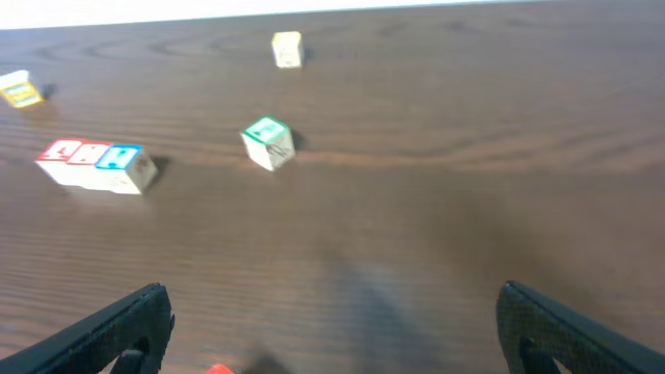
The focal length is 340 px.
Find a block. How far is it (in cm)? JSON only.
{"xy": [287, 41], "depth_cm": 39.3}
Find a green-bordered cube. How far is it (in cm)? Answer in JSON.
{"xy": [266, 135], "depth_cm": 27.9}
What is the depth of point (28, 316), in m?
0.223
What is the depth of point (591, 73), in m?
0.347
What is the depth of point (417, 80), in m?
0.367
